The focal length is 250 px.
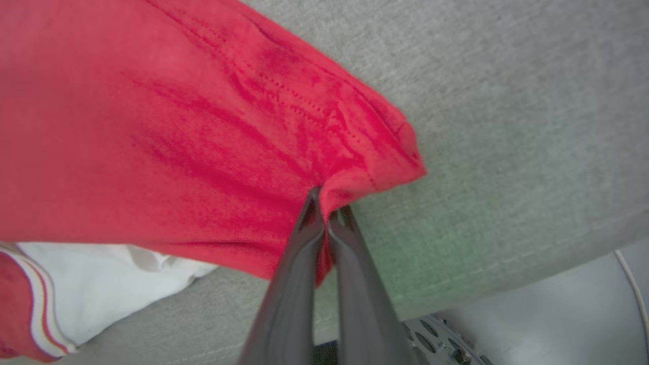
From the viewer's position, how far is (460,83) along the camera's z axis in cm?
8.3

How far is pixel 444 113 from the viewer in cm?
8.5
